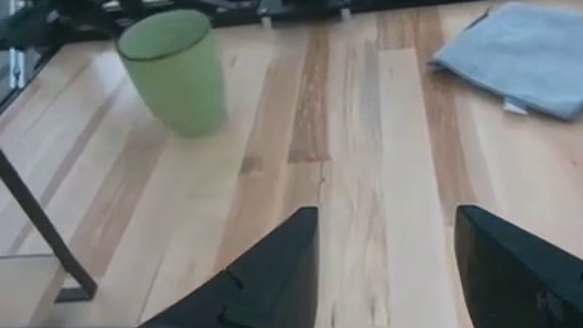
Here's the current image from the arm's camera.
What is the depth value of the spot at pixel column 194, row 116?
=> ~49.9 centimetres.
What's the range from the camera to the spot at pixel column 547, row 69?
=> ~46.4 centimetres.
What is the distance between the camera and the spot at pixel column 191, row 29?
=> ~48.9 centimetres.
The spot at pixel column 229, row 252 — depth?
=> ~39.5 centimetres.
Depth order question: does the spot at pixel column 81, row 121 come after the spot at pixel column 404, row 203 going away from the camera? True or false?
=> True.
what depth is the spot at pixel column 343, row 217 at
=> ~39.8 centimetres.
